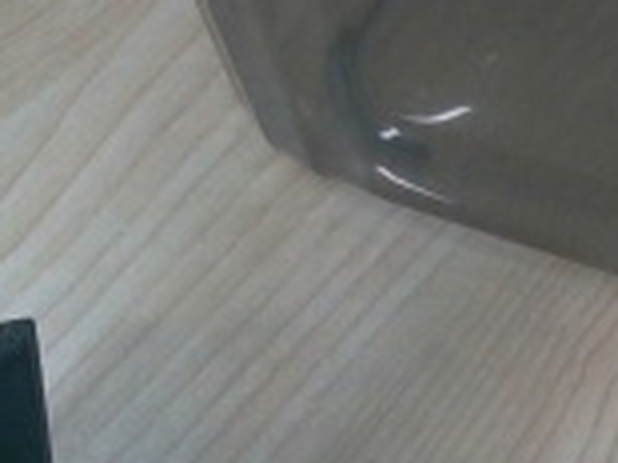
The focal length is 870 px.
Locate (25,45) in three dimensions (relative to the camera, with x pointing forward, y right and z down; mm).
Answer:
(175, -53, -35)

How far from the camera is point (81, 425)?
133mm

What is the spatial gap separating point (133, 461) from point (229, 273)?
0.110ft

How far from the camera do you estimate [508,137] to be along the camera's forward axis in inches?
5.95

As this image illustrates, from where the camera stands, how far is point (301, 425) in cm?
12.8

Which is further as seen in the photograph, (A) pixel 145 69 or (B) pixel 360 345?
(A) pixel 145 69

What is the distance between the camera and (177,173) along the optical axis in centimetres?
15.5

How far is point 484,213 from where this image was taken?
0.472 feet

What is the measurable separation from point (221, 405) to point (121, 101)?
0.063 metres

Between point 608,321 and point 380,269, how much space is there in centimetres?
3.7

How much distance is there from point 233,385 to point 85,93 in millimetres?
66

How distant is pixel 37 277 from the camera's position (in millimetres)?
147

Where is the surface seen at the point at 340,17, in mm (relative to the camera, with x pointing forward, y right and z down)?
(170, 7, -40)

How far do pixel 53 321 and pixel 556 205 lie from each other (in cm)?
8.4

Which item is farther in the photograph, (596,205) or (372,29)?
(372,29)

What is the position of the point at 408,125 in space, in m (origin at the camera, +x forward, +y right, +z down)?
(0.155, 0.018, -0.018)

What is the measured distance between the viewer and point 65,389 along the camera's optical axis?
0.446ft

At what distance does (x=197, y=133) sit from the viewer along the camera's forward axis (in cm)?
15.9

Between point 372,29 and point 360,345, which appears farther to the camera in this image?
point 372,29

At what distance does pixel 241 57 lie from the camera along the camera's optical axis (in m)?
0.167
